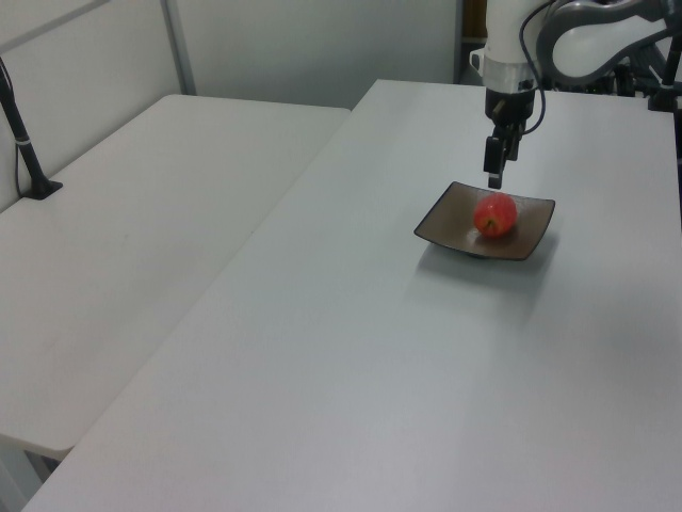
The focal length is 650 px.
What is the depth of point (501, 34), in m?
0.922
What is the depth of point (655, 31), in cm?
79.6
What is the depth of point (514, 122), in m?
1.010
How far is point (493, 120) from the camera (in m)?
1.021
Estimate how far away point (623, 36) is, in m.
0.804
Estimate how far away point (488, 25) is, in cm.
93.4
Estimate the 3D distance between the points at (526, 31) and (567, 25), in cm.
10.1
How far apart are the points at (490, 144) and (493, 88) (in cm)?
8.6
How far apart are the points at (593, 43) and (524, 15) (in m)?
0.123
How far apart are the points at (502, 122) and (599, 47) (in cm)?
22.0
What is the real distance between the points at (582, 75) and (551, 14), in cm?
9.7
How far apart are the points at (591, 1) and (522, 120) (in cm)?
21.2
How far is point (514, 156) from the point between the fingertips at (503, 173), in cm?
4.5
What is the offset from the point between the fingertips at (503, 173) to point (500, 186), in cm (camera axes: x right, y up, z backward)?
-1.5, -2.6, 4.0
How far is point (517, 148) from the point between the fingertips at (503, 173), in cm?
5.1
